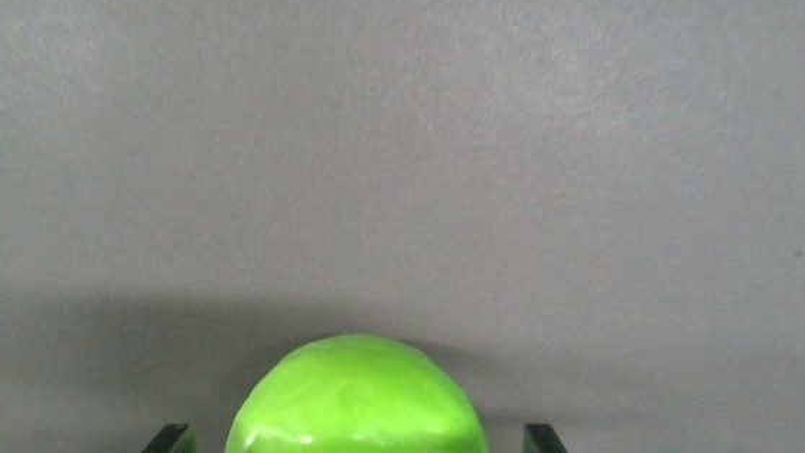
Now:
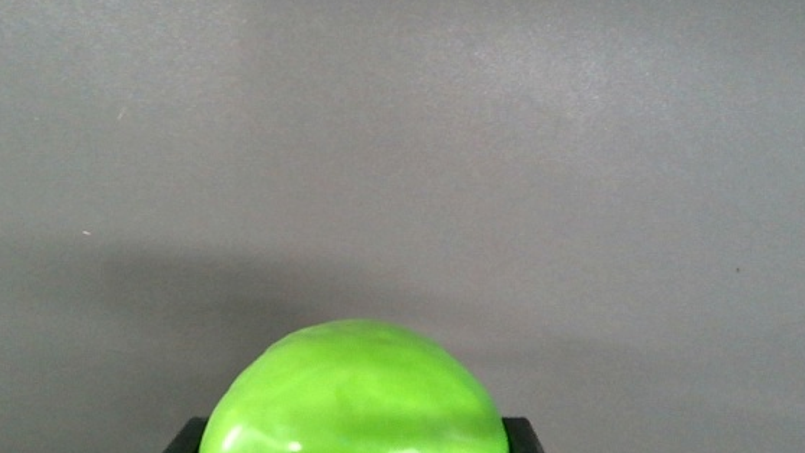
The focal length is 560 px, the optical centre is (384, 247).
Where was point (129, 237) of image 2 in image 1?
out of view
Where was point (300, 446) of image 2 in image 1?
moved
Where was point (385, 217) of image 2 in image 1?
[310, 197]
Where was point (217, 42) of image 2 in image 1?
out of view
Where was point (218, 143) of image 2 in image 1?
[72, 102]
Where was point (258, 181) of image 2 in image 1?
[130, 152]
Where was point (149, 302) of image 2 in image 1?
out of view
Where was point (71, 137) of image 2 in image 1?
out of view
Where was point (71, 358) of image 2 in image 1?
out of view
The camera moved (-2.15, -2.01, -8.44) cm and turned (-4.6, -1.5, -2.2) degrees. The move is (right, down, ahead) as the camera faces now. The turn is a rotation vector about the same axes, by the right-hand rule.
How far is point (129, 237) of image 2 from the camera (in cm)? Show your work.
In image 1: out of view, so can't triangulate
Estimated depth ~ 29.2 cm
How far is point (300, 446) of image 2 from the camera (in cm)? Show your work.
In image 1: it moved, so can't triangulate
Estimated depth ~ 12.1 cm
